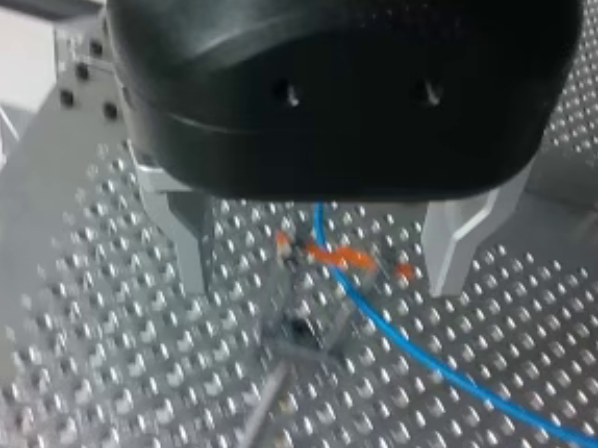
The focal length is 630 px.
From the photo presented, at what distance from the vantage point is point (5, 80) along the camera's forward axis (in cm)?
43.4

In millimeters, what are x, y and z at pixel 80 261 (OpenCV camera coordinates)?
(-121, 21, 346)

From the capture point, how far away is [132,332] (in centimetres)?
32.6

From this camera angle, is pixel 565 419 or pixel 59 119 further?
pixel 59 119

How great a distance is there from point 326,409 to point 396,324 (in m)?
0.07

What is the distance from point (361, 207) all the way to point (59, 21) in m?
0.32

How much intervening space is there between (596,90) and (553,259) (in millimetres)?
248

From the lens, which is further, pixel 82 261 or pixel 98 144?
pixel 98 144

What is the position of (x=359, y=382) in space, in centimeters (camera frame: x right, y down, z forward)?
(3.3, 8.6, 34.2)

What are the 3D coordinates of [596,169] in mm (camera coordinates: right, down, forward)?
(242, -44, 529)

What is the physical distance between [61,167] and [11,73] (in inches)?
4.09

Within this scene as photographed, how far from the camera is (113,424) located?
0.29 metres

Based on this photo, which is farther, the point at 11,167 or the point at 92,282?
the point at 11,167

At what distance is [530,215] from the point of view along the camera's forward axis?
47.0 centimetres

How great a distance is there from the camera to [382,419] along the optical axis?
1.082ft

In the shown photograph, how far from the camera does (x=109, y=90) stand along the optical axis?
0.44m

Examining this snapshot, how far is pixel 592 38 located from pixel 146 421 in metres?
0.61

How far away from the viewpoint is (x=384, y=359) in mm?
355

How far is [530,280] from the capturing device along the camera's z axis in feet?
1.41

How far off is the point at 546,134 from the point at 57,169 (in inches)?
15.48

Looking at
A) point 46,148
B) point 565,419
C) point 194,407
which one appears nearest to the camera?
point 194,407

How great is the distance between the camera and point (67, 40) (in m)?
0.51

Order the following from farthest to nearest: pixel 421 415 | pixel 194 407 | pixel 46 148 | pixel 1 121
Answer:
pixel 1 121 > pixel 46 148 > pixel 421 415 > pixel 194 407
